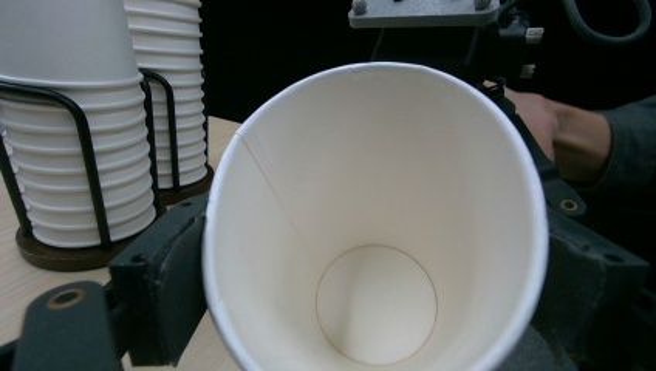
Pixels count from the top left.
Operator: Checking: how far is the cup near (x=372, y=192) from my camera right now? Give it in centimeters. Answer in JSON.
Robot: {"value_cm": 11.5}
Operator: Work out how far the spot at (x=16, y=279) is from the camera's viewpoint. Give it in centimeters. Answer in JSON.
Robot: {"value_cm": 23.4}
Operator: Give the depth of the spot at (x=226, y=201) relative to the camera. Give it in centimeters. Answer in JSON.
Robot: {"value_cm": 8.4}
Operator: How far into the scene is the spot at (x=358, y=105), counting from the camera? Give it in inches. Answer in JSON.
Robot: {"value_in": 3.7}
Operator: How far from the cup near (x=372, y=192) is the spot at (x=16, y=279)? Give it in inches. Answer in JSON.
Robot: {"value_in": 10.6}
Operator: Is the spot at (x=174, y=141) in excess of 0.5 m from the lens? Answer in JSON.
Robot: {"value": false}
